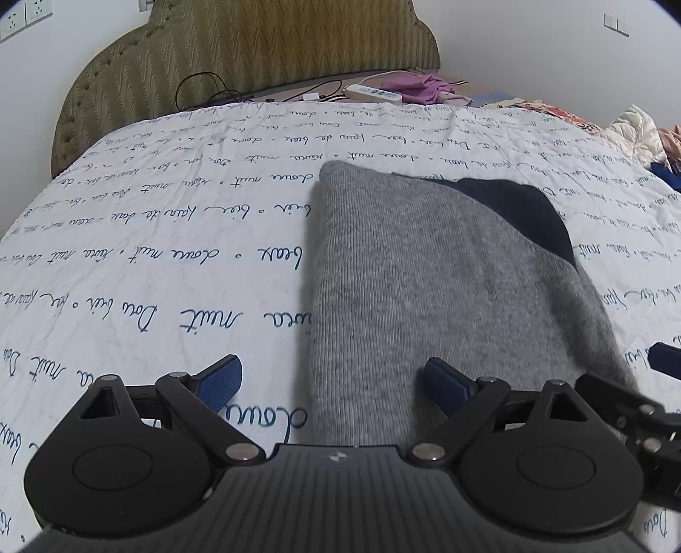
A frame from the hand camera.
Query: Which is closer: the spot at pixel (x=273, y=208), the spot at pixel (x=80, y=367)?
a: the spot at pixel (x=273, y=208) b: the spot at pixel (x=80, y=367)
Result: b
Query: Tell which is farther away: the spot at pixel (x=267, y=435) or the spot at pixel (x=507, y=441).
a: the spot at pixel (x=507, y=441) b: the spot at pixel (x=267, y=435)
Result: b
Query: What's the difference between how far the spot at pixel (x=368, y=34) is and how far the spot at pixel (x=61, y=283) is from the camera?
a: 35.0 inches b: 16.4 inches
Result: a
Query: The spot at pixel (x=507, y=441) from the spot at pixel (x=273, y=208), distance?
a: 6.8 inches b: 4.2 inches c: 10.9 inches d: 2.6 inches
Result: c
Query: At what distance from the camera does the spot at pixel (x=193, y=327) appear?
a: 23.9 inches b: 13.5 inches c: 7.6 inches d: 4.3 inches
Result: c
